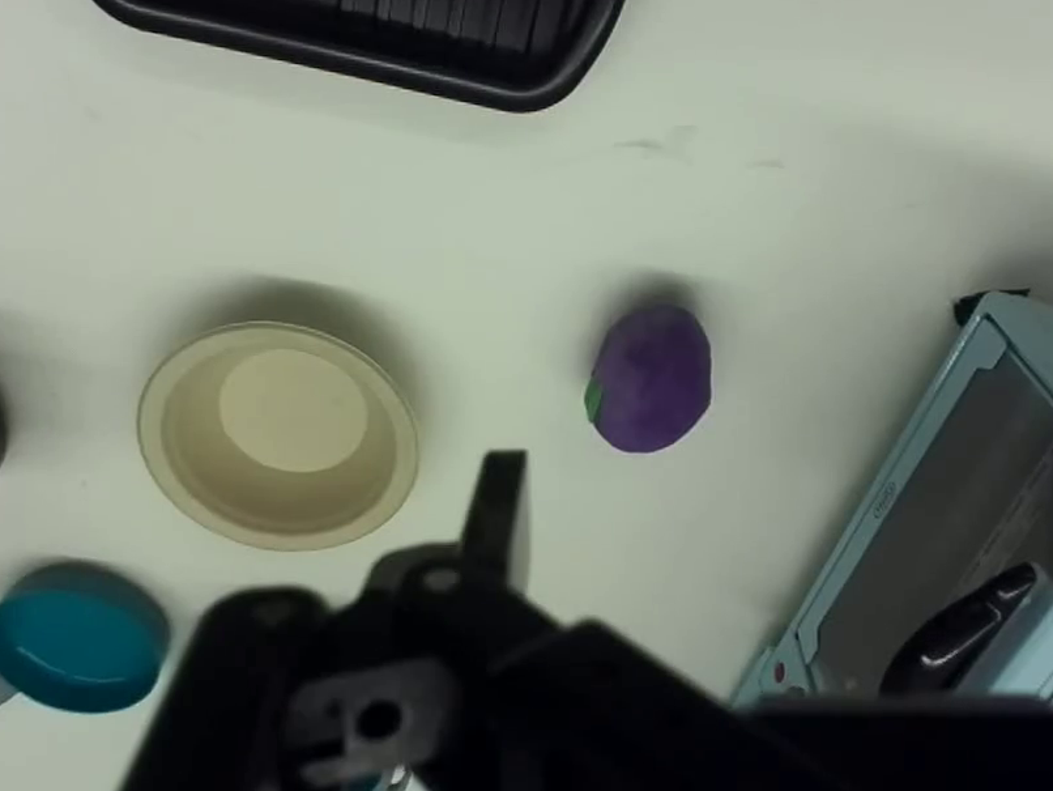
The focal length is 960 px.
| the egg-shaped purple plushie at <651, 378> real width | 6.5 centimeters |
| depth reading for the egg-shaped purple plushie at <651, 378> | 51.1 centimeters |
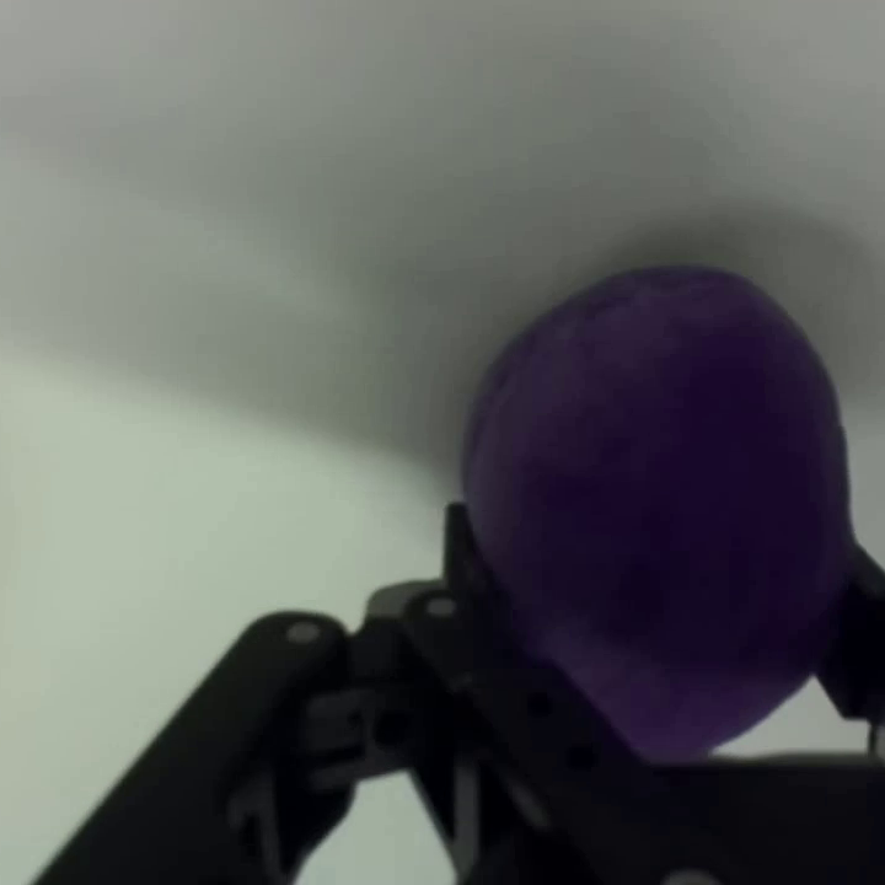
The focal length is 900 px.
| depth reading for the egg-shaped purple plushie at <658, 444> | 13.1 centimeters |
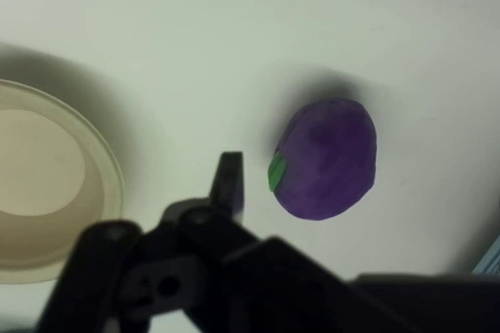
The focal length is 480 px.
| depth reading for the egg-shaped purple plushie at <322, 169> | 29.8 centimeters |
